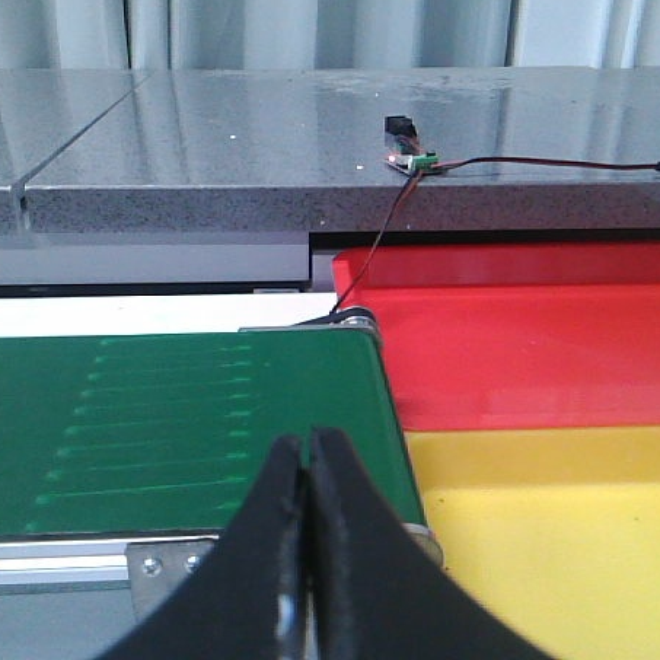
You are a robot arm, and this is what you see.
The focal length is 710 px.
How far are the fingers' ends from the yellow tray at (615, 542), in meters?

0.275 m

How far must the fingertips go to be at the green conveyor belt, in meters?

0.226 m

